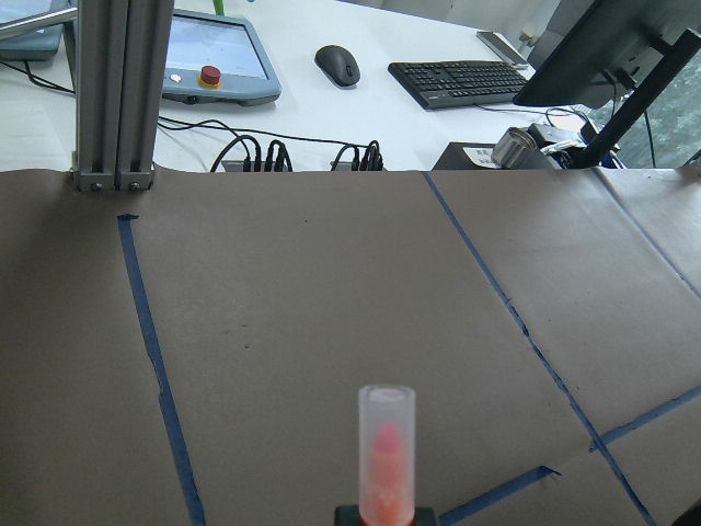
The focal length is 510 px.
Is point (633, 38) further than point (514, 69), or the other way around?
point (514, 69)

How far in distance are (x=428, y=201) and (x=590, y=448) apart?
345mm

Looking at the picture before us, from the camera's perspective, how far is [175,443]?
1.207ft

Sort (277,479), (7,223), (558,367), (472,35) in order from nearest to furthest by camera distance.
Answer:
(277,479) → (7,223) → (558,367) → (472,35)

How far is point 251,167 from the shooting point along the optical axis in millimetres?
688

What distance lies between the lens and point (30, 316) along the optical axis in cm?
38.4

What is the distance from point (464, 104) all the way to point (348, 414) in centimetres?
87.4

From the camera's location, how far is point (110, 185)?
47.6 cm

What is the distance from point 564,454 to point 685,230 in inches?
25.06

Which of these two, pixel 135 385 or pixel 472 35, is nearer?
pixel 135 385

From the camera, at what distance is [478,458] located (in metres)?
0.457

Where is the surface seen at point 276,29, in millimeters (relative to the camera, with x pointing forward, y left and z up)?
(1022, 150, 475)

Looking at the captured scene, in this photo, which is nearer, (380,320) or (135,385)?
(135,385)

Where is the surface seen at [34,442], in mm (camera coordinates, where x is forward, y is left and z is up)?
(335, 209, -116)

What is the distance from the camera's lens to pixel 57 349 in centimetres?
37.7

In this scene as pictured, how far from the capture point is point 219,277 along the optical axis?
0.473 meters

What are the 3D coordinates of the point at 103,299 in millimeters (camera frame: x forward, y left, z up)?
(416, 202, -28)

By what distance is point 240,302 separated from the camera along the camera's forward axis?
0.464 meters

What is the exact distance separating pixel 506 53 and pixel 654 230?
2.538 ft

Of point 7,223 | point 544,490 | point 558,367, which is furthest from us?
point 558,367

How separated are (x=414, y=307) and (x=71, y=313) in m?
0.322

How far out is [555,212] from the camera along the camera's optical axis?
2.576ft

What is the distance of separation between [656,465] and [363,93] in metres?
0.773
